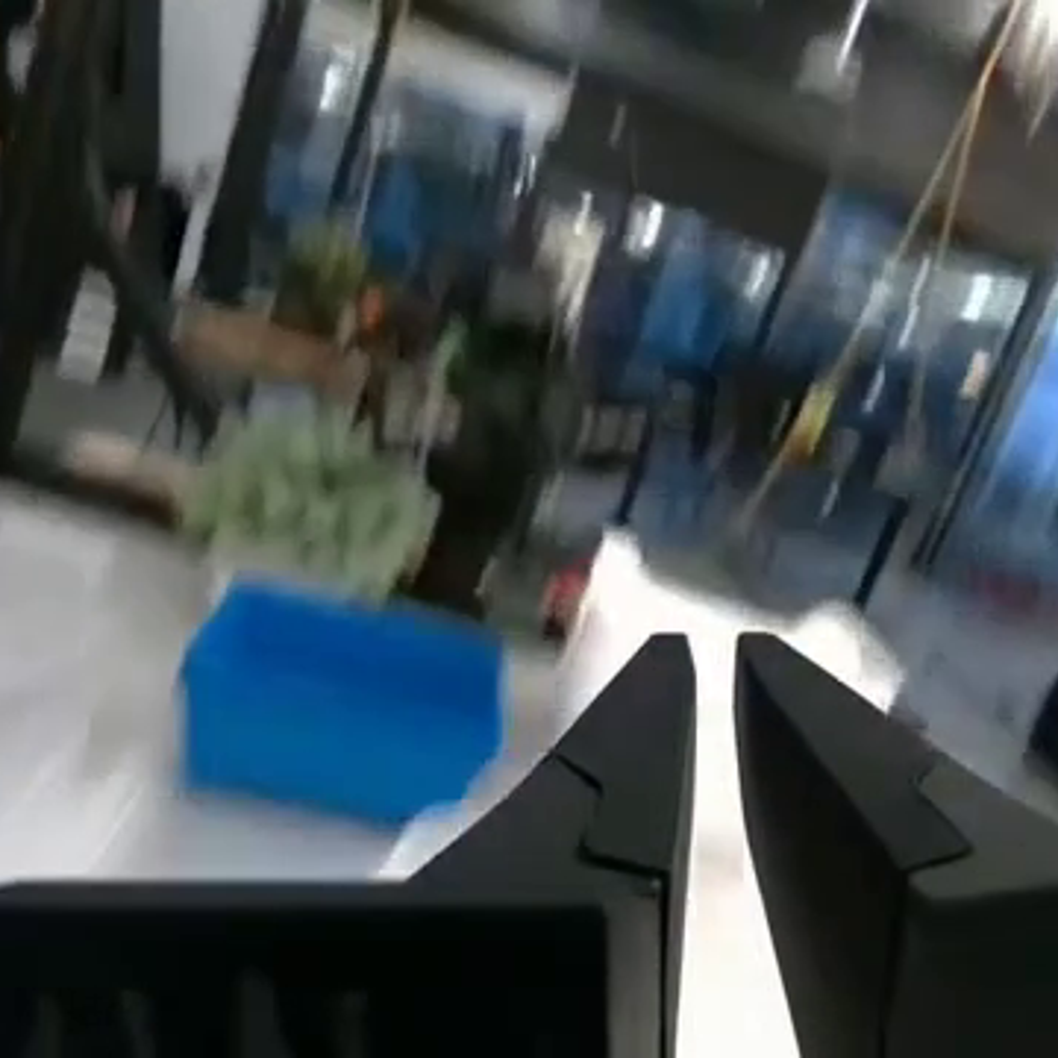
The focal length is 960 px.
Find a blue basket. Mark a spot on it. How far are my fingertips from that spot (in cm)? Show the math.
Where the fingertips would meet: pixel (739, 686), depth ≈ 10.9 cm
Blue basket: pixel (371, 753), depth ≈ 45.2 cm
Ahead = object depth - fingertip depth = 45.2 - 10.9 = 34.3 cm
Right of the fingertips ≈ -14.0 cm
Down from the fingertips ≈ 9.0 cm
Distance = √(ahead² + right² + down²) = √(34.3² + (-14.0)² + 9.0²) = 38.1 cm
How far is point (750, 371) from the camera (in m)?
4.23
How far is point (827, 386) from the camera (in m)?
4.28
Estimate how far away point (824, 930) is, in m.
0.07
